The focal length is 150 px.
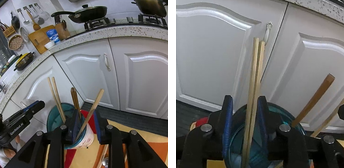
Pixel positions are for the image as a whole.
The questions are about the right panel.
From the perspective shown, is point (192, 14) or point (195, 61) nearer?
point (192, 14)

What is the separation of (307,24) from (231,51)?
0.894 feet

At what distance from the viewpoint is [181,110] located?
772 millimetres

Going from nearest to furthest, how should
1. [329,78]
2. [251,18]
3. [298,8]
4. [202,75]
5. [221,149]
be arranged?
[221,149], [329,78], [298,8], [251,18], [202,75]

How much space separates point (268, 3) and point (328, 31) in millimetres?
212

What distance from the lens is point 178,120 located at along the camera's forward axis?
72.4cm

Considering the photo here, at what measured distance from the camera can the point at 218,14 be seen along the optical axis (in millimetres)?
403

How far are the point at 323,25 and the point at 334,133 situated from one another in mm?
775

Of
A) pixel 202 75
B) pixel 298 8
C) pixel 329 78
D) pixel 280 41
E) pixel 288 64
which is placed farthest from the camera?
pixel 202 75

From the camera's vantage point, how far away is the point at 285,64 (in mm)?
525

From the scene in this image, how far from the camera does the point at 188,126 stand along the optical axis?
722mm

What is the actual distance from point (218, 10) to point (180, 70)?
350 mm

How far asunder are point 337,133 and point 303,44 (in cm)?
75.9

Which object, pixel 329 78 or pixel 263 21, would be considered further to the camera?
pixel 263 21

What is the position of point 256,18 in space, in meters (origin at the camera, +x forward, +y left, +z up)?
(0.407, 0.007, 0.194)

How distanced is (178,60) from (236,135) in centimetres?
51.5

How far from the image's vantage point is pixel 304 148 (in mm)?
67

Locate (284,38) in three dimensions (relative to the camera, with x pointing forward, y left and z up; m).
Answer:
(0.451, -0.082, 0.143)

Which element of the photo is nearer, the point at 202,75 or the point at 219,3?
the point at 219,3

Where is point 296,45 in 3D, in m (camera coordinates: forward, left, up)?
(0.464, -0.122, 0.125)

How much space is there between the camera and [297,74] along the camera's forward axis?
553mm

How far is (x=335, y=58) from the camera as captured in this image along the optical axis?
1.590 feet

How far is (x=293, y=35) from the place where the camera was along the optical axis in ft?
1.44
